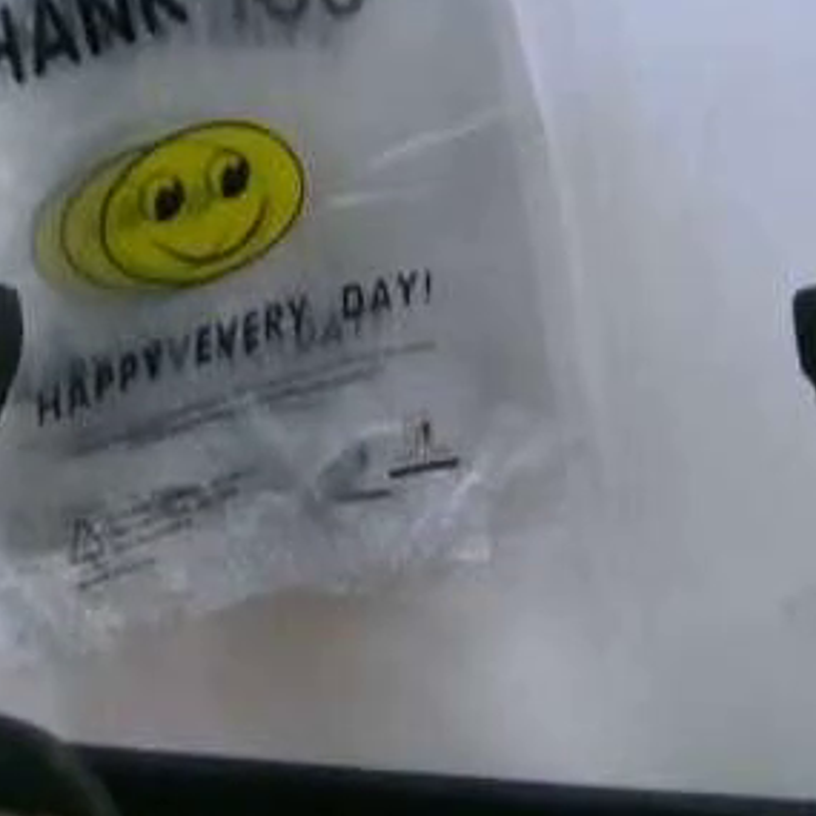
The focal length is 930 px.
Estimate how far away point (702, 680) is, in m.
0.533
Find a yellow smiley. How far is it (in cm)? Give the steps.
Location: (173, 216)
Edge pixels: (38, 263), (301, 166)
Size in the image = sqrt((301 - 38)**2 + (263 - 166)**2) = 280 px
True size ~ 14.1 cm
Distance = focal length * true size / size in the image = 930 * 14.1 / 280 = 46.8 cm
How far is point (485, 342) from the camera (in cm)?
46.8
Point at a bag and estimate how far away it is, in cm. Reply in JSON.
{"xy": [164, 18], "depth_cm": 46.6}
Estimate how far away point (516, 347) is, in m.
0.465
